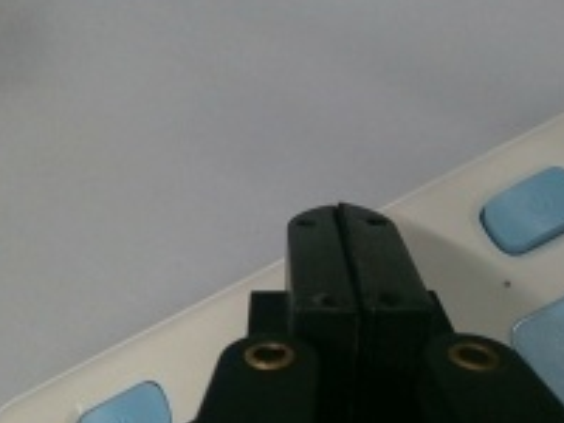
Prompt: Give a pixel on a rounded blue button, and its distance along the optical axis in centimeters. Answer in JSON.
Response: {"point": [534, 210], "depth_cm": 11}

